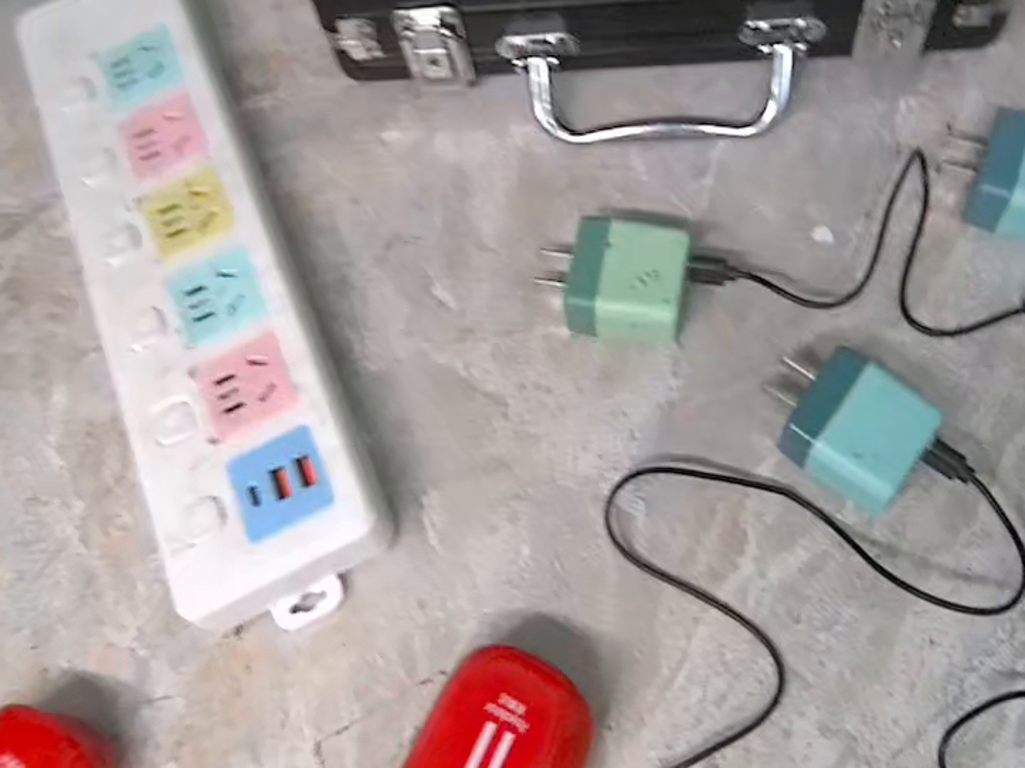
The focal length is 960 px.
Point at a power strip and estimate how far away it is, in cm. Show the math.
Location: (255, 478)
Edge pixels: (100, 338), (291, 264)
Size in the image = √((291 - 100)² + (338 - 264)²) = 205 px
Physical size ≈ 8.2 cm
Distance from the camera = focal length × physical size / size in the image = 960 × 8.2 / 205 = 38.4 cm
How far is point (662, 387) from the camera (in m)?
0.391
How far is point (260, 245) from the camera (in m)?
0.397
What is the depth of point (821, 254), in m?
0.408
